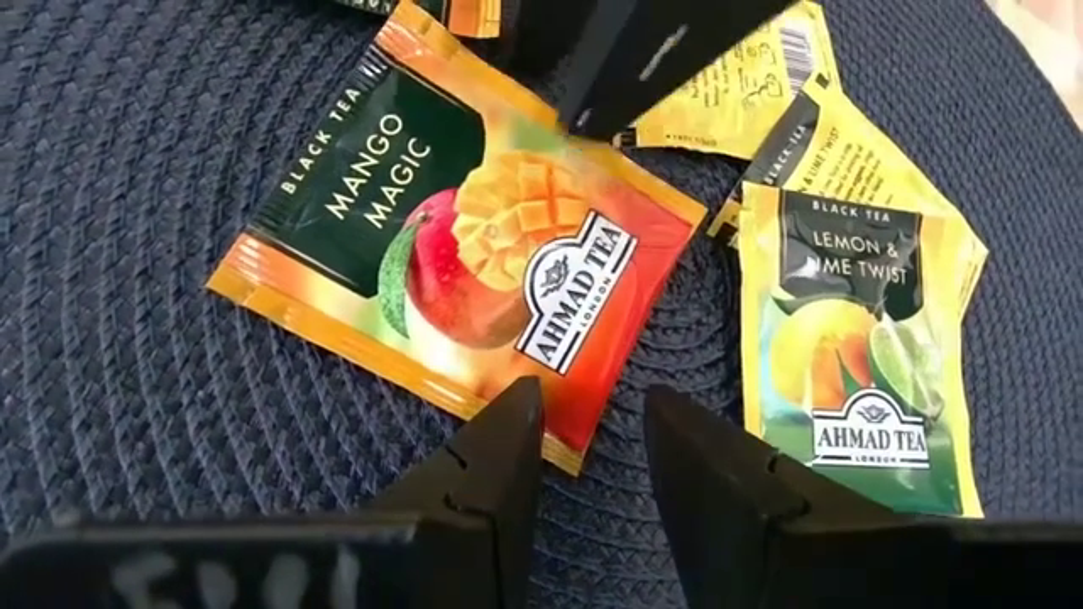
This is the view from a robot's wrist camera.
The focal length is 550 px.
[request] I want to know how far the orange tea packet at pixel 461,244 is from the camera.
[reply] 9.9 cm
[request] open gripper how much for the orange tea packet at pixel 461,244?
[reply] 6.9 cm
